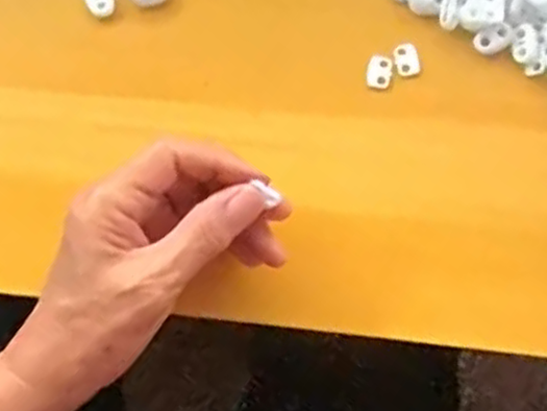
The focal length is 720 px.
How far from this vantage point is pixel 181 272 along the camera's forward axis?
0.31 m

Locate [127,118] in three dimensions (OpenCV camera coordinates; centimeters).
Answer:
(-8.2, -4.9, 40.5)

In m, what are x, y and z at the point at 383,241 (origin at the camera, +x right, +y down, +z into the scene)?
(0.061, 0.020, 0.398)

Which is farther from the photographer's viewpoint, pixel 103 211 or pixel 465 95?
pixel 465 95

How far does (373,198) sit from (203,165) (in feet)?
0.39

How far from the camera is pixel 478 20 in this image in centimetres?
38.8

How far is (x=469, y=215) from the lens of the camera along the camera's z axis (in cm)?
39.4

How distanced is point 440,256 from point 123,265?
0.584ft

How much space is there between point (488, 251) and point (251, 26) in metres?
0.18

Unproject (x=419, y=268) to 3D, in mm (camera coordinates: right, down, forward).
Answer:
(81, 35, 396)

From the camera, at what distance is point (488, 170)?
393 mm

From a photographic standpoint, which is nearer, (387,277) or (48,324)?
(48,324)

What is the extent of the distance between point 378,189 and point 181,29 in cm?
14.5

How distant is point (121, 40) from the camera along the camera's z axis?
408mm

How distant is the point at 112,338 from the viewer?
0.31m

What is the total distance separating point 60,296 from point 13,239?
0.10 metres

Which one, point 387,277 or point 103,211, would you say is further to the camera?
point 387,277

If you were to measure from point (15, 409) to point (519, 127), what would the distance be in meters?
0.29

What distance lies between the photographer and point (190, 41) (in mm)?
407

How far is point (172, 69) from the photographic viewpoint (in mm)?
406

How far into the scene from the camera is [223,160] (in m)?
0.32
